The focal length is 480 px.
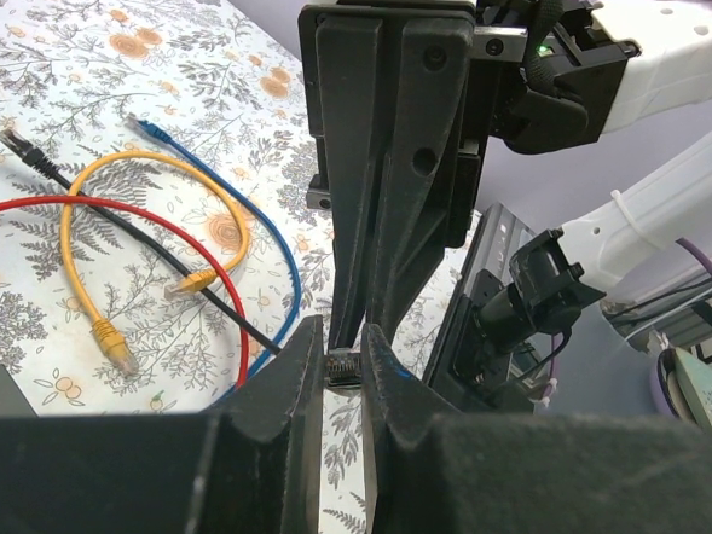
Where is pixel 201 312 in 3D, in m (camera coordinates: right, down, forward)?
(-0.126, 0.037, 0.382)

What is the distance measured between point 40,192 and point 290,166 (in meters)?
0.265

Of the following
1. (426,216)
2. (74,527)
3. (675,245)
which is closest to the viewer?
(74,527)

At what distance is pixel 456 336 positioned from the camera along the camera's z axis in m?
0.528

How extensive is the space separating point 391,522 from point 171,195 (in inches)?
16.70

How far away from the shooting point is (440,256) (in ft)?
0.705

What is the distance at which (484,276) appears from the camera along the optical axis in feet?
2.070

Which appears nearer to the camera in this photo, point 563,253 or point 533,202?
point 563,253

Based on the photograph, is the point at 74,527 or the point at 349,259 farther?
the point at 349,259

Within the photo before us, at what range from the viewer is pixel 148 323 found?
0.352 m

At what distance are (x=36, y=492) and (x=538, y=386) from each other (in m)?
0.601

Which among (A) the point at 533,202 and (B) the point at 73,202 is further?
(A) the point at 533,202

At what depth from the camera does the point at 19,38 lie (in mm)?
446

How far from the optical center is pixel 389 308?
0.178 meters

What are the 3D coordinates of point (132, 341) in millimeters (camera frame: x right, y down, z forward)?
(-162, 54, 337)

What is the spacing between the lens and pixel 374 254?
168mm

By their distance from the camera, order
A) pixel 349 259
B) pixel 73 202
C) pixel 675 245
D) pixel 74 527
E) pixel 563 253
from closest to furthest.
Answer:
pixel 74 527 < pixel 349 259 < pixel 73 202 < pixel 563 253 < pixel 675 245

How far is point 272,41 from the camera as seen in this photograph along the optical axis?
0.711 meters

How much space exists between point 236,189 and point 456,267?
0.300 metres

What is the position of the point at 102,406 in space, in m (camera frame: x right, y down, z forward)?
(-0.165, 0.091, 0.302)

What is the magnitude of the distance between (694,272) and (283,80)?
27.34 inches

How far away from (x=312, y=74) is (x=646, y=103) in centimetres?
21.2

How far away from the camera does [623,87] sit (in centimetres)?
26.0
